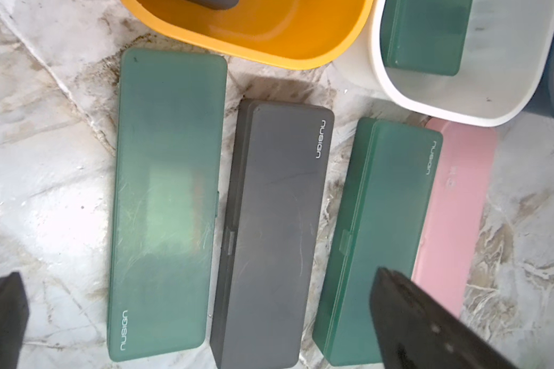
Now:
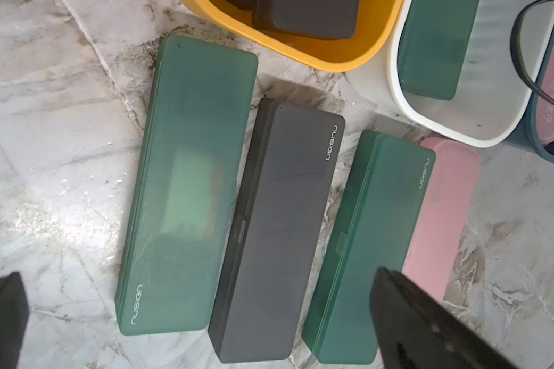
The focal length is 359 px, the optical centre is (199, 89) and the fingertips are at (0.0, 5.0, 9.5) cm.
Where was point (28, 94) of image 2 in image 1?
out of view
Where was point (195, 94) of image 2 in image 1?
[162, 108]
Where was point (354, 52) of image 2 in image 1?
[328, 44]
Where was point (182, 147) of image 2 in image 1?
[155, 163]
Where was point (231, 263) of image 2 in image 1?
[224, 275]
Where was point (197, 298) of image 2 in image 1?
[189, 315]
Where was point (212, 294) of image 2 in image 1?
[207, 309]
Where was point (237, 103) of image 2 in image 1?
[210, 111]
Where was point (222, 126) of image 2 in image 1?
[197, 136]
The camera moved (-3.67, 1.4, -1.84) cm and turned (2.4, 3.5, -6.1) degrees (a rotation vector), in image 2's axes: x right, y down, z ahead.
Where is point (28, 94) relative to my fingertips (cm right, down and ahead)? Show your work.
Same point in image 1: out of view, so can't triangulate
Estimated depth ≈ 22.9 cm
Right of the camera = (x − centre x) × depth / focal length = (28 − 199) × 22.9 / 359 = -10.9 cm
Down from the camera = (y − centre y) × depth / focal length = (94 − 89) × 22.9 / 359 = 0.3 cm
Offset = (right, down, depth) − fingertips = (-10.9, 0.3, 22.9) − (0.0, 5.0, 9.5) = (-10.9, -4.7, 13.4) cm
Would the fingertips close on that exact spot? no
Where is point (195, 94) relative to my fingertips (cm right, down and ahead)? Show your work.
Same point in image 1: (162, 108)
Lens distortion: small
Corrected for the turn = (162, 108) rotated by (-2.4, -3.5, 6.1) degrees = (137, 118)
Parallax in x = 137 − 195 = -58 px
Pixels from centre = 137 − 199 = -62 px
Depth = (focal length × move right − pixels from centre × move ahead) / parallax = (359 × (-3.67) − (-62) × (-1.84)) / (-58) = (-1317.53 − 114.08) / (-58) = -1431.61 / (-58) = 24.7 cm
Right of the camera = (x − centre x) × depth / focal length = (195 − 199) × 24.7 / 359 = -0.3 cm
Down from the camera = (y − centre y) × depth / focal length = (94 − 89) × 24.7 / 359 = 0.3 cm
Offset = (right, down, depth) − fingertips = (-0.3, 0.3, 24.7) − (0.0, 5.0, 9.5) = (-0.3, -4.7, 15.2) cm
Would the fingertips close on that exact spot? no
